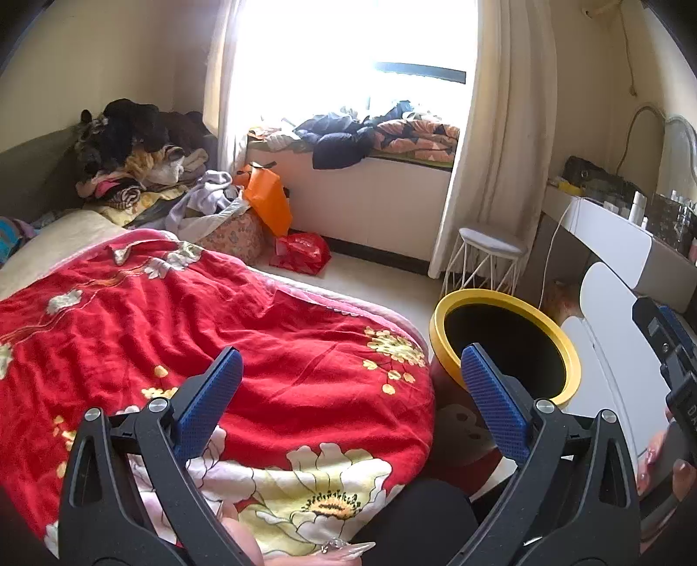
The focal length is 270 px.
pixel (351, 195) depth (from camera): 61.1 in
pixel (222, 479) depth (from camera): 6.2 in
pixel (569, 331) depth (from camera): 25.2 in
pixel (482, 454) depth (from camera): 14.1 in
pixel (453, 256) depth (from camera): 47.8 in
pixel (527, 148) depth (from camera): 39.0 in
